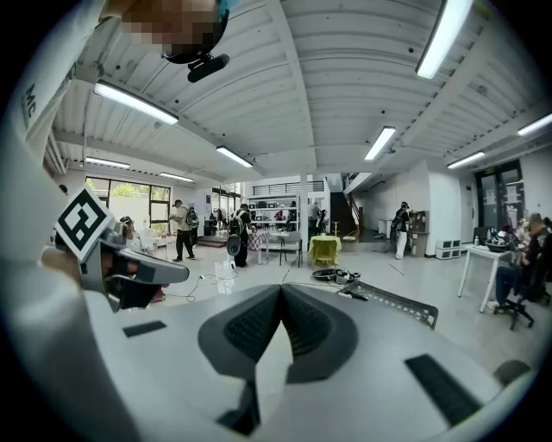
Pixel (241,280) — depth? Reply in plain English.
Answer:
It's roughly 7.3 feet from the lens.
Can you tell how far pixel (257,266) is from the camera? Reply in plain English.
Answer:
Depth: 9.6 feet.
So is pixel (240,217) further from the camera than 20 feet, would you say?
Answer:
no
What's the length of the vector from pixel (257,266) to pixel (373,252)? Reply in plain English.
Answer:
~11.3 feet
Quick one: depth of pixel (227,285)? Reply in plain English.
Answer:
Its depth is about 6.6 feet.
Pixel (373,252) is how far from the camera? Reply in plain English.
Answer:
The depth is 11.4 feet.
Report the depth value at pixel (253,135). Reply in plain English.
Answer:
Its depth is about 7.8 feet.
